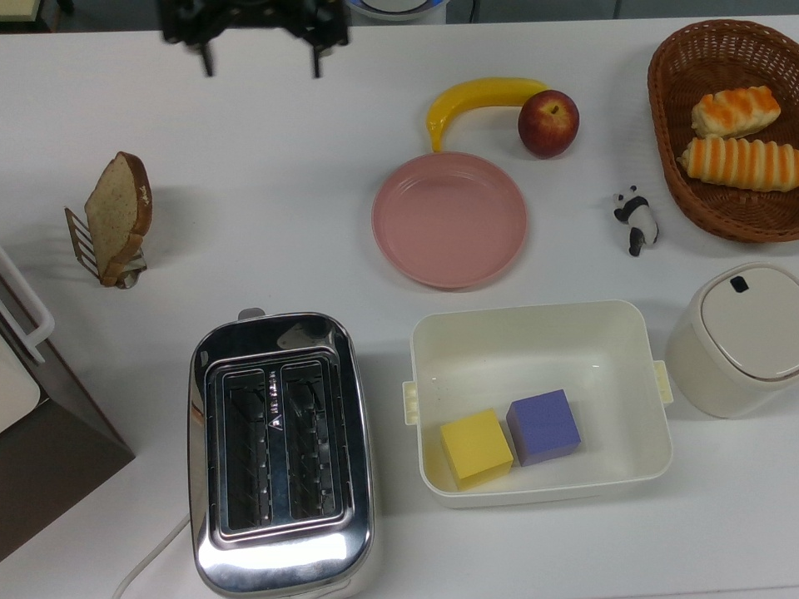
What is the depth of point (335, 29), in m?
0.611
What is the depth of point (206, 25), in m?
0.592
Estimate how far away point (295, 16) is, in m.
0.615
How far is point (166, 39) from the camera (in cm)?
60.4
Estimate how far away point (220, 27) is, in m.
0.591
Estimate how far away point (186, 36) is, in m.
0.611
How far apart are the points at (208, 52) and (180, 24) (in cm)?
3.2
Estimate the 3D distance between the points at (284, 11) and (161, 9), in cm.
9.3
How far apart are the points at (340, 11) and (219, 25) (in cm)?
9.7
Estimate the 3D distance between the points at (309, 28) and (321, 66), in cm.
5.1
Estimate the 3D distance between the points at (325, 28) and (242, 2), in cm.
9.6
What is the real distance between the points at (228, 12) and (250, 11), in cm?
1.9
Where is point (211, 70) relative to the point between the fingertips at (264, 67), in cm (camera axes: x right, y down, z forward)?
-4.1, 0.8, -1.9
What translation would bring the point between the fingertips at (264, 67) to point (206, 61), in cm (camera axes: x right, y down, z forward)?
-4.1, 0.4, -3.0
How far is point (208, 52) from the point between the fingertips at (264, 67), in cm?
5.2
